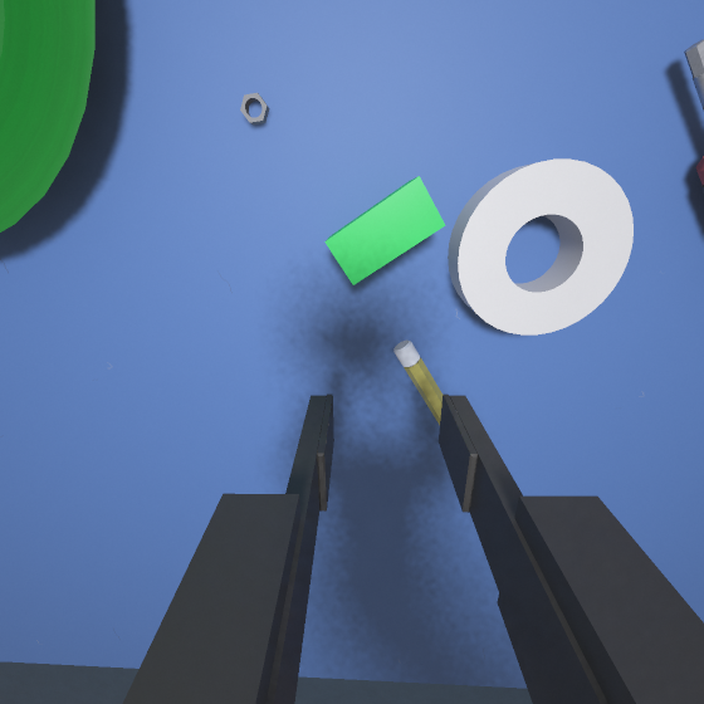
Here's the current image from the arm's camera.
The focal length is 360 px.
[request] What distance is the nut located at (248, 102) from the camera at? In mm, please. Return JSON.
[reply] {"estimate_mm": 147}
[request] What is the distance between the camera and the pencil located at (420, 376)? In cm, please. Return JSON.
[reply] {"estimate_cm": 18.5}
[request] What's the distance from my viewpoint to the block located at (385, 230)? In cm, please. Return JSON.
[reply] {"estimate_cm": 14.1}
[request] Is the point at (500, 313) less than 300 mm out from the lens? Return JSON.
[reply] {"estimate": true}
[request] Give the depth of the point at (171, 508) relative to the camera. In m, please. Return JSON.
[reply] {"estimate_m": 0.235}
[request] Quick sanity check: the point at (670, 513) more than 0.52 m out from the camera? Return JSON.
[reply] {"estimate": false}
